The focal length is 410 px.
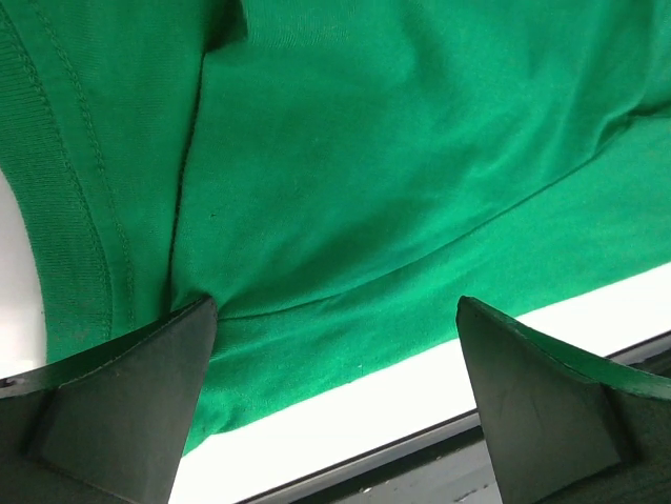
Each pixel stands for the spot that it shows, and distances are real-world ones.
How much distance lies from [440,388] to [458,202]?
4.67 inches

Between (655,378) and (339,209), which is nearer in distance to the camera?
(655,378)

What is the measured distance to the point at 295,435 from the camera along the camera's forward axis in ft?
0.680

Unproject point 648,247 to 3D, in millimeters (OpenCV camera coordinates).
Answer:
(178, -2, 233)

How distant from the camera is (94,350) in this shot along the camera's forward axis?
0.312 feet

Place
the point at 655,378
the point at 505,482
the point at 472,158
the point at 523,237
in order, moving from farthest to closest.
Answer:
the point at 523,237 > the point at 472,158 > the point at 505,482 > the point at 655,378

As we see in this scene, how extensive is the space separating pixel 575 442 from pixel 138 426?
9.2 cm

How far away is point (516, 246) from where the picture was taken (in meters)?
0.199

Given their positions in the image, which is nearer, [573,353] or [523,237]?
[573,353]

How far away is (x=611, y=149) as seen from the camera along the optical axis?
7.34 inches

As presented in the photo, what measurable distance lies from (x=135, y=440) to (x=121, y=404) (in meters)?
0.012

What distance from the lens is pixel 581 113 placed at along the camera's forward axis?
0.170 metres

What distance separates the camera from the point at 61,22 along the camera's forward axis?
0.095 m

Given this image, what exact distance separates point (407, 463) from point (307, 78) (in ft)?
0.800

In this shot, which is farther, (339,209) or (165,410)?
(339,209)

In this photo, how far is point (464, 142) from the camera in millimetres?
154

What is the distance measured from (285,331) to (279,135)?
0.254 feet

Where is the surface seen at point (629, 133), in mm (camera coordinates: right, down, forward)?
(132, -53, 184)

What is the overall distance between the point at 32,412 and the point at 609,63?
20.8cm

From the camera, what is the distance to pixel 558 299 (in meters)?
0.230

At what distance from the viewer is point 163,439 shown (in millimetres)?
107

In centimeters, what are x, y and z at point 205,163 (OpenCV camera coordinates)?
(-3.9, -2.6, 12.4)

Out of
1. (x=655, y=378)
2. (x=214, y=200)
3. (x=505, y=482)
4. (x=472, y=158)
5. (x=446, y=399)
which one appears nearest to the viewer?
(x=655, y=378)
